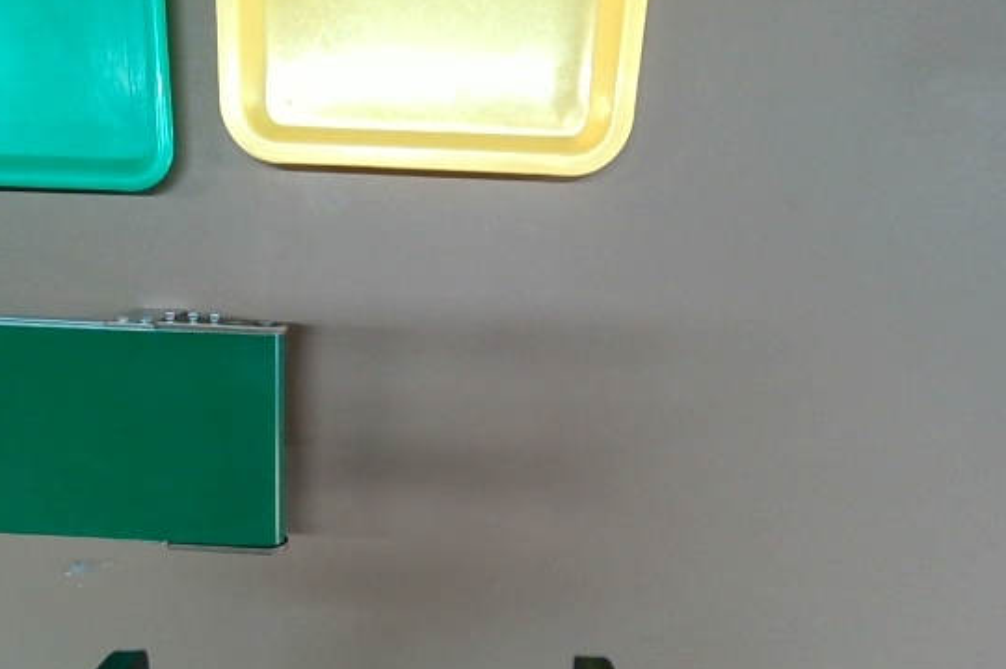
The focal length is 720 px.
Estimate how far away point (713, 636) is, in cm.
59.5
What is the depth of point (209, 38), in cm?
47.2
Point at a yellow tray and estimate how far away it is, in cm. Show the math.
Location: (413, 65)
Endpoints: (220, 69), (636, 69)
Span in the image = 636 - 220 = 416 px
Real span ≈ 26.5 cm
Depth = focal length × real span / span in the image = 720 × 26.5 / 416 = 45.9 cm
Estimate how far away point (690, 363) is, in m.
0.529
